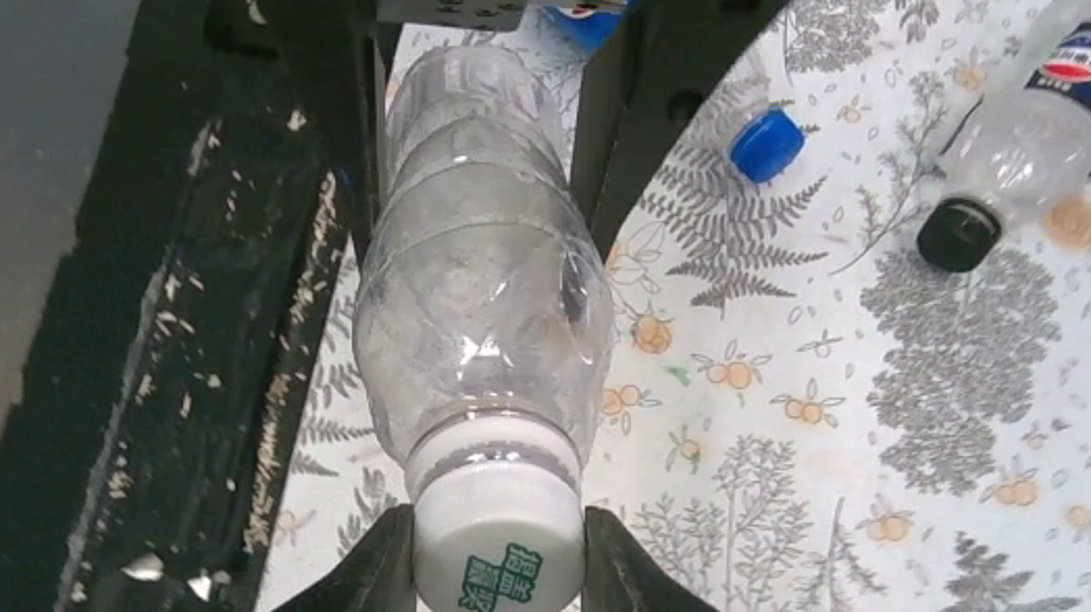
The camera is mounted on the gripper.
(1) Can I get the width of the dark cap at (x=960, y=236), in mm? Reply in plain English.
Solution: From the image, the width of the dark cap at (x=960, y=236) is estimated at 29 mm.
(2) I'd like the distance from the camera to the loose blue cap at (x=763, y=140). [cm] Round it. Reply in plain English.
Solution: Seen from the camera, the loose blue cap at (x=763, y=140) lies at a depth of 36 cm.
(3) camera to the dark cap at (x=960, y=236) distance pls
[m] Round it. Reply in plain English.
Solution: In camera coordinates, the dark cap at (x=960, y=236) has a depth of 0.35 m.
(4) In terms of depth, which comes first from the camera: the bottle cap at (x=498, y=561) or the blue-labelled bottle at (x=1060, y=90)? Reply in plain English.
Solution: Looking at the bottle cap at (x=498, y=561) and the blue-labelled bottle at (x=1060, y=90), the camera sits closer to the bottle cap.
